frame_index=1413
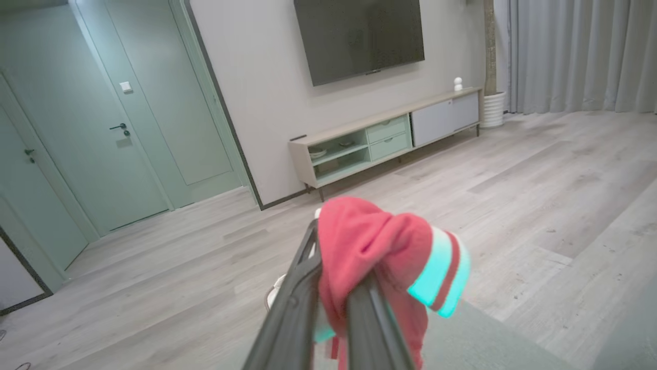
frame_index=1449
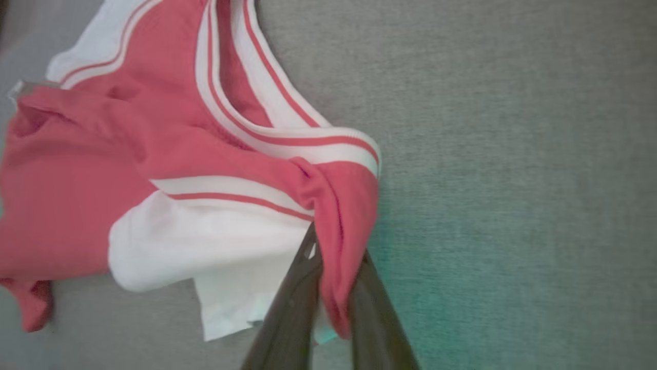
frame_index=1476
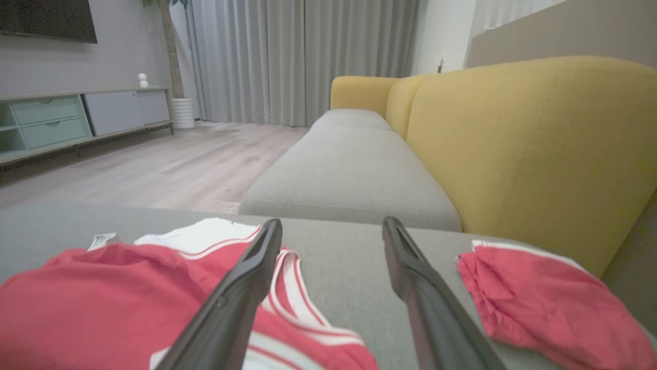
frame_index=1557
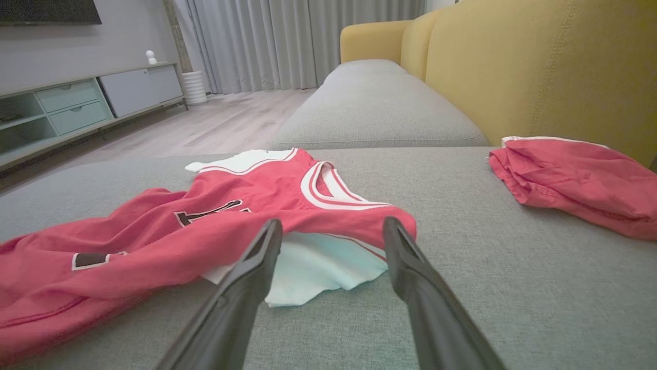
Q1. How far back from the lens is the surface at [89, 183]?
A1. 0.40 m

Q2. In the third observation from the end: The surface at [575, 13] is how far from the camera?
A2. 0.11 m

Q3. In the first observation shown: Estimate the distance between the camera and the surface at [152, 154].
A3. 2.50 m

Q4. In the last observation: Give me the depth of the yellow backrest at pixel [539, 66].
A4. 0.47 m

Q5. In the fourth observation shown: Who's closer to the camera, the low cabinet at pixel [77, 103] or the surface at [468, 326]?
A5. the surface at [468, 326]

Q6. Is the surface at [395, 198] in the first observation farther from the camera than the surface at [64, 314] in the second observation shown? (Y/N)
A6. Y

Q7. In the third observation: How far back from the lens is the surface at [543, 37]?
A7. 0.83 m

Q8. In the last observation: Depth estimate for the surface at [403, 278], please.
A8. 0.08 m

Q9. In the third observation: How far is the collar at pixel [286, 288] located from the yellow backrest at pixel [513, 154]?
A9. 0.50 m

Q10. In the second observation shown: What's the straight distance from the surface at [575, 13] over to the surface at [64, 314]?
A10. 0.41 m

